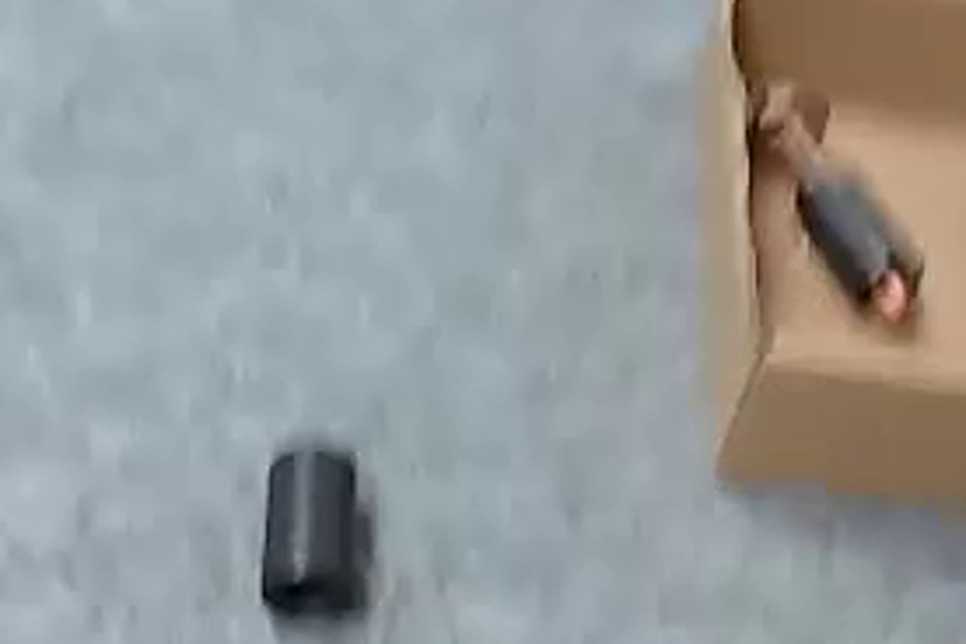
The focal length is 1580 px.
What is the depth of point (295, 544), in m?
0.304
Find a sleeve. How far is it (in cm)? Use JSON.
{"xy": [309, 526], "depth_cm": 30.6}
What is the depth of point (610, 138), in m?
0.423
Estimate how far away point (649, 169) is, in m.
0.415
